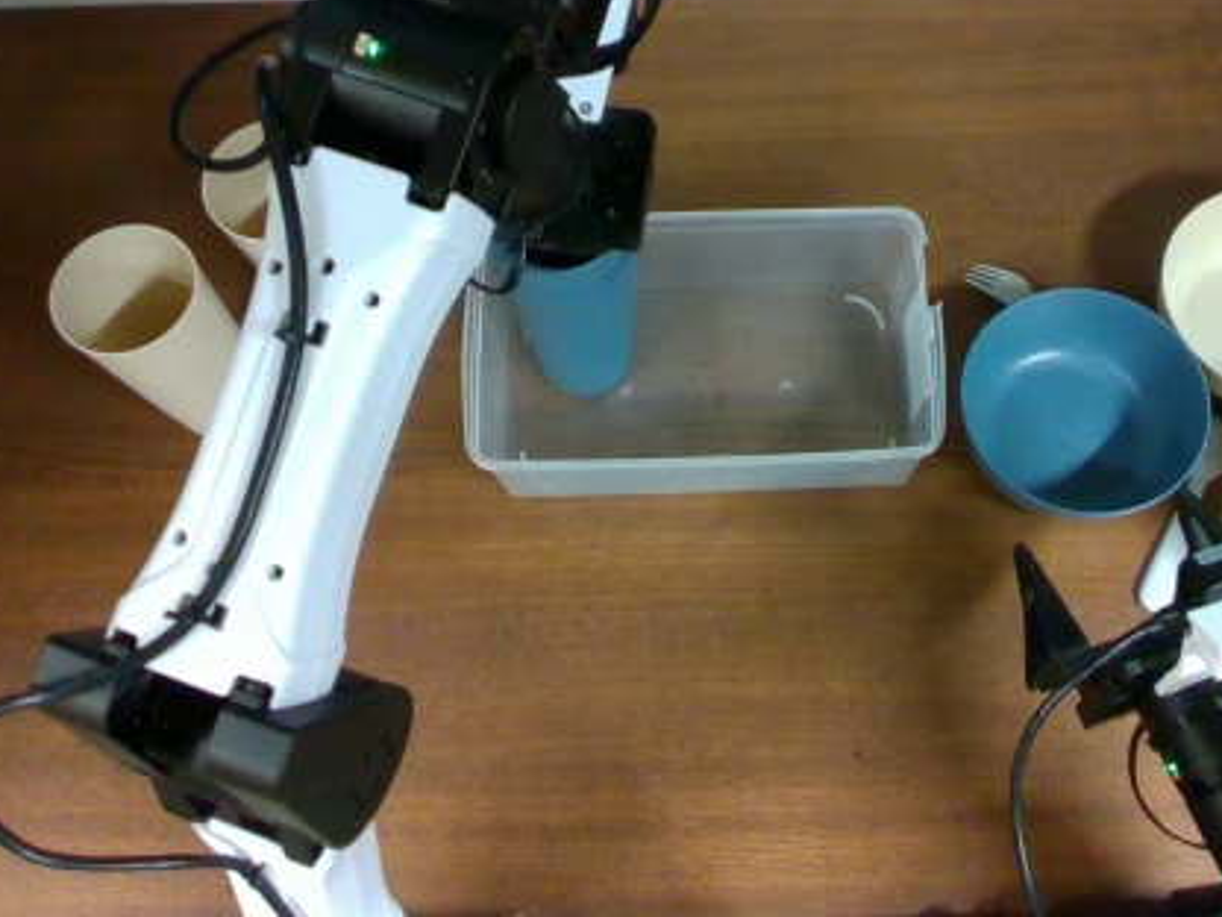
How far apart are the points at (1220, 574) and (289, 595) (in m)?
0.543
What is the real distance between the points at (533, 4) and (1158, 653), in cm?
45.0
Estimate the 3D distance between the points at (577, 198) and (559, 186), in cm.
3.5
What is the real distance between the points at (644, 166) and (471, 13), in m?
0.179
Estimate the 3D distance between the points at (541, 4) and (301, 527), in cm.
20.7
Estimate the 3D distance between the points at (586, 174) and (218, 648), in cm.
26.2
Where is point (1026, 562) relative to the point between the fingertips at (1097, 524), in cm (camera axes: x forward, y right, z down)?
-2.4, -4.5, 1.9
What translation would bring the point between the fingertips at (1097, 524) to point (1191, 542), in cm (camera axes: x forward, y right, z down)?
0.3, 5.5, 1.0
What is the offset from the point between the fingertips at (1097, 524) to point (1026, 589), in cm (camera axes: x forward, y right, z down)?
-1.6, -4.4, 3.5
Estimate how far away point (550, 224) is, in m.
0.609
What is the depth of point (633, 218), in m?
0.613
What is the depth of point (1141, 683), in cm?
68.4
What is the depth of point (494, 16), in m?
0.442
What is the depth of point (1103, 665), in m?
0.692
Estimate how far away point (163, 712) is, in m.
0.484
